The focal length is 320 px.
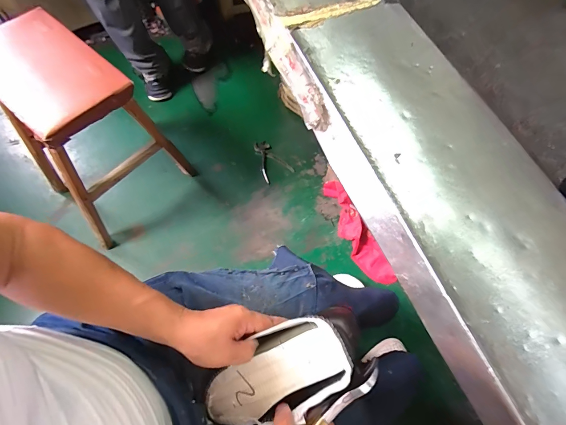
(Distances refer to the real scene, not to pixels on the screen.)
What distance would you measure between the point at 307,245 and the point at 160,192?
0.54 m

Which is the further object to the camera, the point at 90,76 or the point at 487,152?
the point at 90,76

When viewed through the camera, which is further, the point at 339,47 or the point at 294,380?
the point at 339,47

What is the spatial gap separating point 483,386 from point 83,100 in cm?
86.2

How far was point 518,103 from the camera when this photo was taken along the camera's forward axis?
0.53 metres

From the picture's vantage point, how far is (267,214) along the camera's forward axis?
1110 mm

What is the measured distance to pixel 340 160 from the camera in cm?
45.6

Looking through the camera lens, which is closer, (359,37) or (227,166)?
(359,37)

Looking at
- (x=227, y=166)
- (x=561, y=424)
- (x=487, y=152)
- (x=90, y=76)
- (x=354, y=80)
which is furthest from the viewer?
(x=227, y=166)

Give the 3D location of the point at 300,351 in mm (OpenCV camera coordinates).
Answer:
(21, 166, 379)

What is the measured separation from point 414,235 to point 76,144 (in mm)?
1213

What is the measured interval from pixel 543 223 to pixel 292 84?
0.41m

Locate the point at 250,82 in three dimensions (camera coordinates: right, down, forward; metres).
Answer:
(-0.133, -0.527, 1.286)

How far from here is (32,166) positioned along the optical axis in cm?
115.0

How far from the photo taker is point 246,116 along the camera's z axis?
1.29 metres

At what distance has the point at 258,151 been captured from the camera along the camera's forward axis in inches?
47.21

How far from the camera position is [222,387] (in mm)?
423

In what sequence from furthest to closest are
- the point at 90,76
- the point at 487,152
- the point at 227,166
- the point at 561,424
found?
1. the point at 227,166
2. the point at 90,76
3. the point at 487,152
4. the point at 561,424

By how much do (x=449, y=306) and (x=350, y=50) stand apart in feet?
1.35

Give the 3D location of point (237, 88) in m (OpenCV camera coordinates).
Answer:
(-0.186, -0.504, 1.288)

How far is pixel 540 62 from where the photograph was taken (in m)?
0.57

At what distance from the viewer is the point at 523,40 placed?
1.949 ft

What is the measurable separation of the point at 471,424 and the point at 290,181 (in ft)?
2.88
